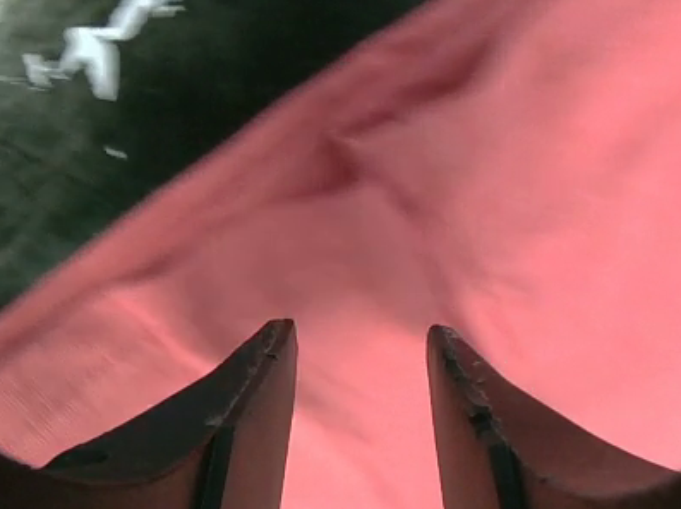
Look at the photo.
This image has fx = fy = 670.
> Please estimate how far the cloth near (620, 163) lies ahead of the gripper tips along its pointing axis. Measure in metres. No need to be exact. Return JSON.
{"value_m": 0.05}
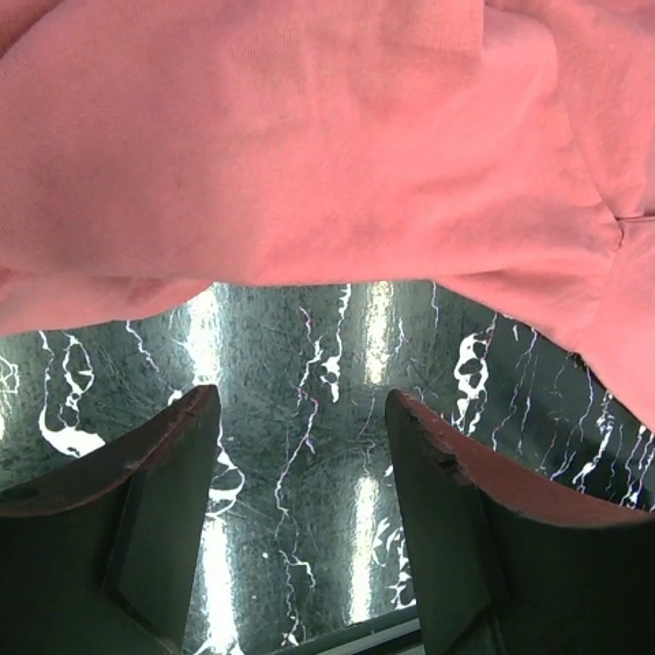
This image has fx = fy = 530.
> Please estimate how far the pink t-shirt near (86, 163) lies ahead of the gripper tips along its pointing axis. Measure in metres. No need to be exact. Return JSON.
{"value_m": 0.07}
